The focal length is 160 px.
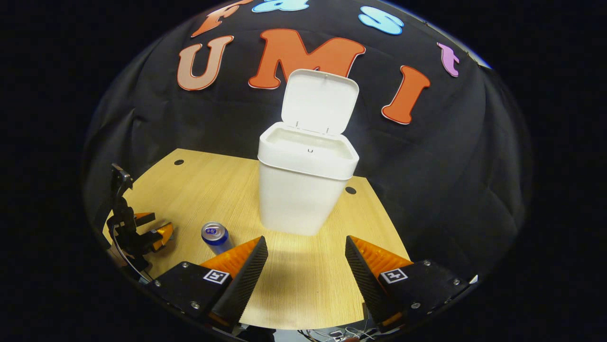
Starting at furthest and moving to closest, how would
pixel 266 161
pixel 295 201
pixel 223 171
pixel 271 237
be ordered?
pixel 223 171
pixel 271 237
pixel 295 201
pixel 266 161

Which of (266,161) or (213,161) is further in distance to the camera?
(213,161)

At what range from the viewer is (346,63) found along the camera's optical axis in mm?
365

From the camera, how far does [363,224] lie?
0.486m

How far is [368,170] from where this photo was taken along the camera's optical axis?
0.705m

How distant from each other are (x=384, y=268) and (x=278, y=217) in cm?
31.8

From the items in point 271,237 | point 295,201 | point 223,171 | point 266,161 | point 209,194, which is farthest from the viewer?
point 223,171

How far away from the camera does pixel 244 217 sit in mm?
415

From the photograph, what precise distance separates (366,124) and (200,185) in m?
0.690

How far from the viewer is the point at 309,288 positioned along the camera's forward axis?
26.2cm

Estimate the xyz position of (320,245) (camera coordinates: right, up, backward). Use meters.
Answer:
(0.045, -0.224, -0.387)

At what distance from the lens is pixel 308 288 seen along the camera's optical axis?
260mm

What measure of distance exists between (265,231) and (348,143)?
35.1 cm

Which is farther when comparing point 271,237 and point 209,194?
point 209,194

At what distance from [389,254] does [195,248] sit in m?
0.416

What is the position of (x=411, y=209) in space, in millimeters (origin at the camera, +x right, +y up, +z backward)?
(577, -212, -656)

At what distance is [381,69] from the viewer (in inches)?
14.20

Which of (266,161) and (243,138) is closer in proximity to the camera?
(266,161)

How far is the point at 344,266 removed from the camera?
331 mm

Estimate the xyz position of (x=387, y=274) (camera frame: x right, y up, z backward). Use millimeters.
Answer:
(50, -69, -63)

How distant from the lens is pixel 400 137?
0.555 metres

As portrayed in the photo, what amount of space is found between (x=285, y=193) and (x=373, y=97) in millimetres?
488

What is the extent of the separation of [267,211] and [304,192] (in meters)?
0.119
